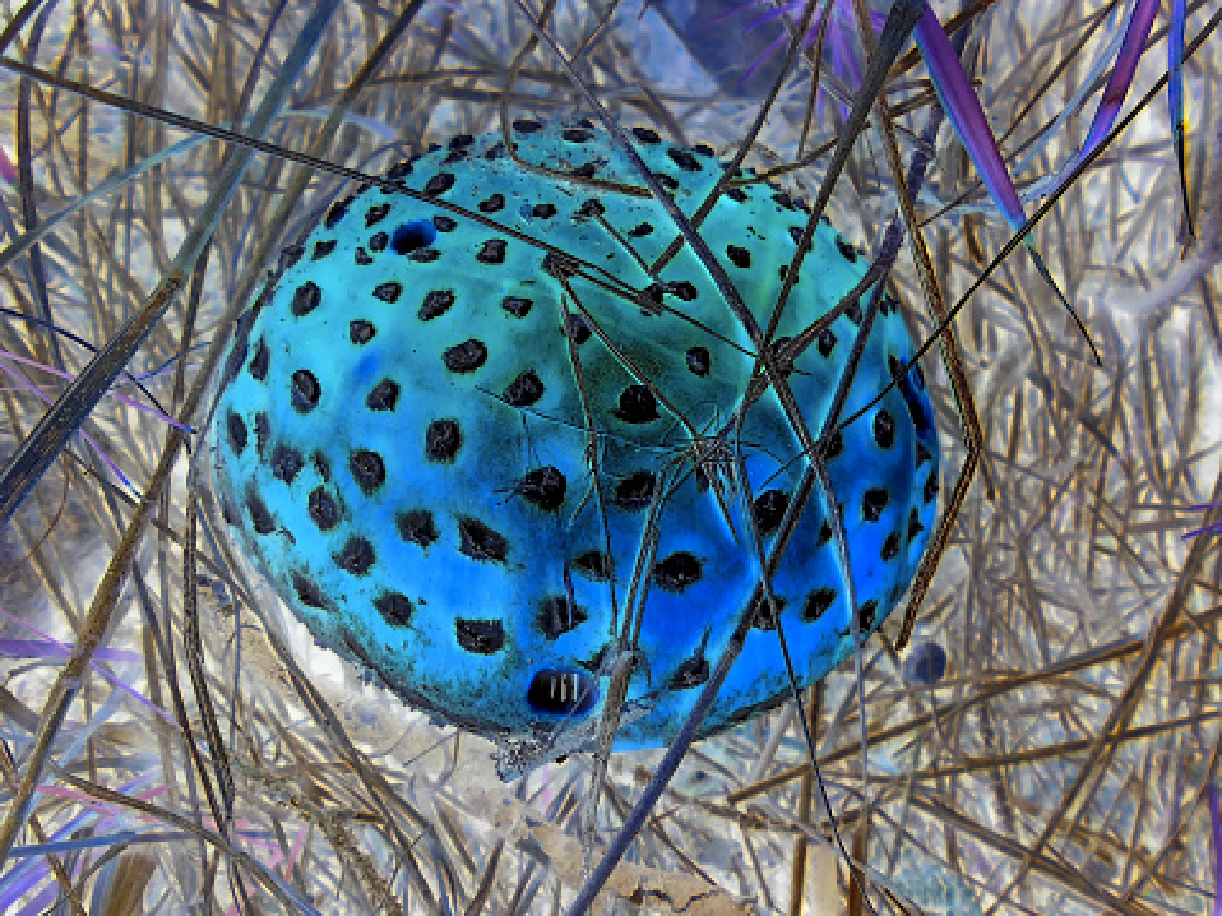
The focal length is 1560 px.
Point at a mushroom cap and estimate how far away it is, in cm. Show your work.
Location: (567, 442)
Edges: (225, 381), (934, 503)
Size in the image = √((934 - 225)² + (503 - 381)²) = 719 px
Real size ≈ 9.8 cm
Distance from the camera = focal length × real size / size in the image = 1560 × 9.8 / 719 = 21.3 cm
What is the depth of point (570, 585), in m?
0.21
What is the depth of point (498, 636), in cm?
21.3
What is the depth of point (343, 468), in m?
0.21
